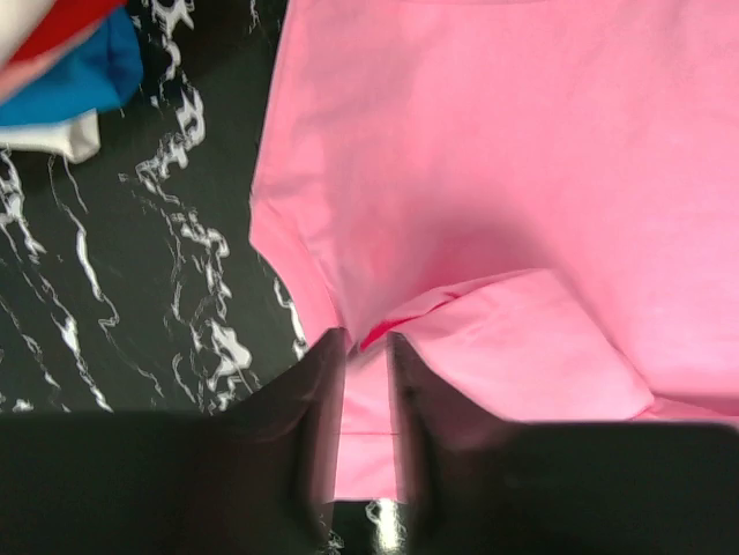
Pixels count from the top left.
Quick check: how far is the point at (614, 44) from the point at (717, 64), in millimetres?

Estimated: 45 mm.

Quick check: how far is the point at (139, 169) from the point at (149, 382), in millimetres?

Estimated: 160 mm.

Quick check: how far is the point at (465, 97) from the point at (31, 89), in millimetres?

Estimated: 210 mm.

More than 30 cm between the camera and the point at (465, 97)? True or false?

False

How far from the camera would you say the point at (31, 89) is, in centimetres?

Maybe 21.5 cm.

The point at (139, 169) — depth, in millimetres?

The camera is 265 mm from the point at (139, 169).

